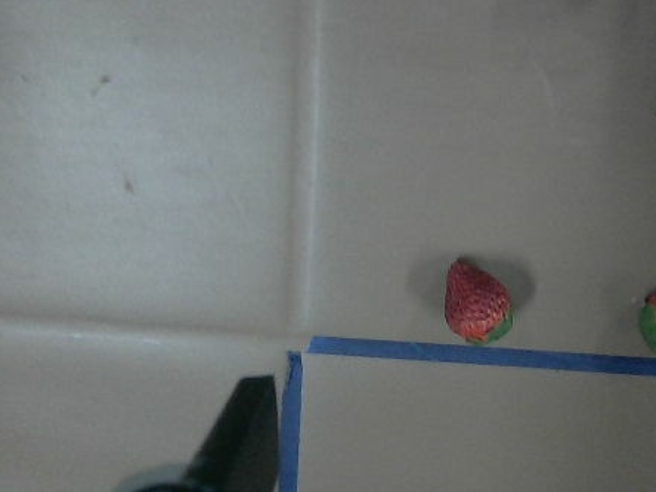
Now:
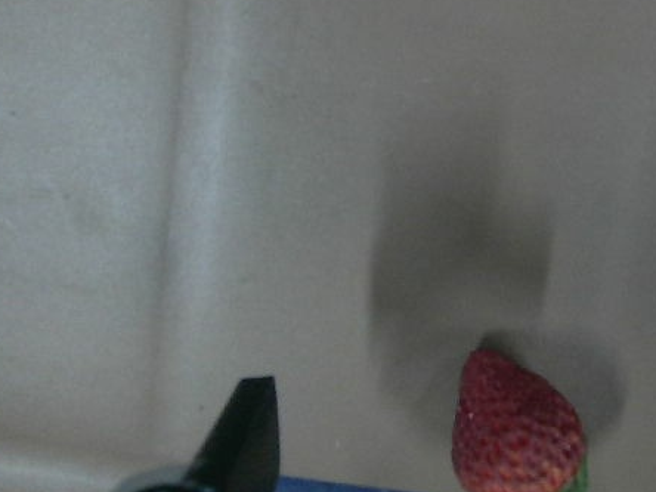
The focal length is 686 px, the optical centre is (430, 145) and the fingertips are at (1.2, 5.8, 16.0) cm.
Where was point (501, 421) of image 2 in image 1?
[466, 293]
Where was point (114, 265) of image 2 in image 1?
[265, 233]
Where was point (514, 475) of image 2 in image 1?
[474, 316]
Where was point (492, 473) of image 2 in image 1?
[463, 317]
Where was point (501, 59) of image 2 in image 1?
[454, 117]
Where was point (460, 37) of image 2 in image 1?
[432, 108]
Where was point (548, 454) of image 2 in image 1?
[489, 306]
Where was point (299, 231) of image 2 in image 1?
[358, 211]
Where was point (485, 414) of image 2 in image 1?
[459, 290]
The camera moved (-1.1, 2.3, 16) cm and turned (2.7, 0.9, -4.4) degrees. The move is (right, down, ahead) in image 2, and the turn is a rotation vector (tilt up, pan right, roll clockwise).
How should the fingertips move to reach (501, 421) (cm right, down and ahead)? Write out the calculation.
In image 1: (466, 293)
Lens distortion: small
Corrected for the turn = (466, 293) rotated by (-2.7, -0.9, 4.4) degrees = (443, 329)
Shift in y = 329 - 421 = -92 px
Pixels from centre = 329 - 145 = 184 px
Depth = (focal length * move down - pixels from centre * move ahead) / shift = (686 * 2.3 - 184 * 16) / (-92) = (1577.8 - 2944) / (-92) = -1366.2 / (-92) = 14.8 cm
Right of the camera = (x - centre x) * depth / focal length = (501 - 430) * 14.8 / 686 = 1.5 cm
Down from the camera = (y - centre y) * depth / focal length = (421 - 145) * 14.8 / 686 = 6.0 cm
From the fingertips = (right, down, depth) - fingertips = (1.5, 6.0, 14.8) - (1.2, 5.8, 16.0) = (0.3, 0.2, -1.2) cm
If I closed now, would that point be between the fingertips? yes
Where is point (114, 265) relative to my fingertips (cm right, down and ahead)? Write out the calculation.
In image 1: (265, 233)
Lens distortion: small
Corrected for the turn = (265, 233) rotated by (-2.7, -0.9, 4.4) degrees = (245, 253)
Shift in x = 245 - 114 = 131 px
Pixels from centre = 245 - 430 = -185 px
Depth = (focal length * move right - pixels from centre * move ahead) / shift = (686 * (-1.1) - (-185) * 16) / 131 = (-754.6 - (-2960)) / 131 = 2205.4 / 131 = 16.8 cm
Right of the camera = (x - centre x) * depth / focal length = (114 - 430) * 16.8 / 686 = -7.7 cm
Down from the camera = (y - centre y) * depth / focal length = (265 - 145) * 16.8 / 686 = 2.9 cm
From the fingertips = (right, down, depth) - fingertips = (-7.7, 2.9, 16.8) - (1.2, 5.8, 16.0) = (-8.9, -2.9, 0.8) cm
If I closed now, would that point be between the fingertips? no
